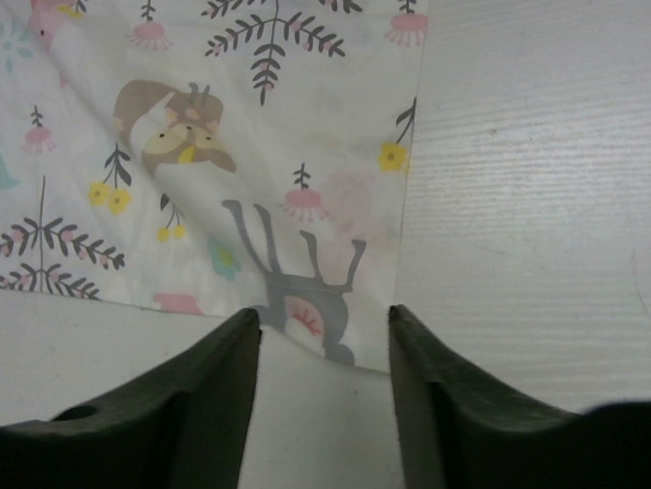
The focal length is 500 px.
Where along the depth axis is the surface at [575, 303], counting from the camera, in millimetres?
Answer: Approximately 210 millimetres.
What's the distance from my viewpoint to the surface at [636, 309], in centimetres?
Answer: Approximately 20.3 centimetres.
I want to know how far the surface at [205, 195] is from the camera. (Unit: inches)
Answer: Approximately 10.4 inches.
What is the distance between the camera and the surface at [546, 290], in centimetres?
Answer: Approximately 21.4 centimetres.
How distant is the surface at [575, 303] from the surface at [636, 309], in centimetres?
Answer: Approximately 2.4 centimetres.
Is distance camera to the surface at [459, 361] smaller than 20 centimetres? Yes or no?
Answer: Yes.
